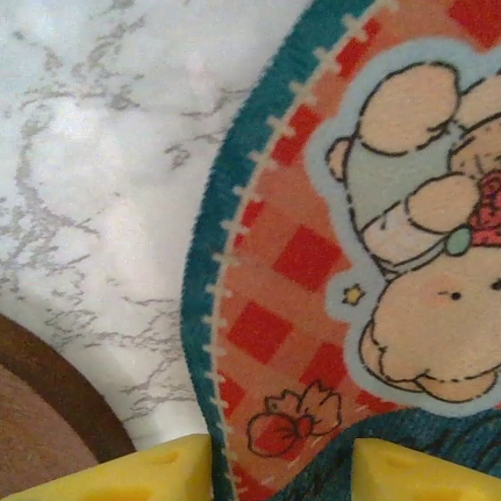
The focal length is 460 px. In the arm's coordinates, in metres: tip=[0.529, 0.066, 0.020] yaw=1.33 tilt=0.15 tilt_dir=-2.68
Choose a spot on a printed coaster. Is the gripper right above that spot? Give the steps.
Printed coaster: pixel (422, 255)
Going straight down, the gripper lands at: (284, 459)
Gap right in the picture ≈ 0.023 m
Gap up in the picture ≈ 0.044 m
Picture right, in the arm's axes = (cos(yaw), sin(yaw)) = (cos(1.33), sin(1.33)) = (0.238, 0.971)
Picture up, in the arm's axes = (-sin(yaw), cos(yaw)) = (-0.971, 0.238)
Move = gap right × picture right + gap up × picture up = 0.023 × (0.238, 0.971) + 0.044 × (-0.971, 0.238) = (-0.037, 0.033) m
New position = tip + move = (0.529, 0.066) + (-0.037, 0.033) = (0.492, 0.099) m
Length of the move = √((-0.037)² + 0.033²) = 0.050 m
Lined up (within 0.02 m)? 0.050 ≥ 0.02, so no
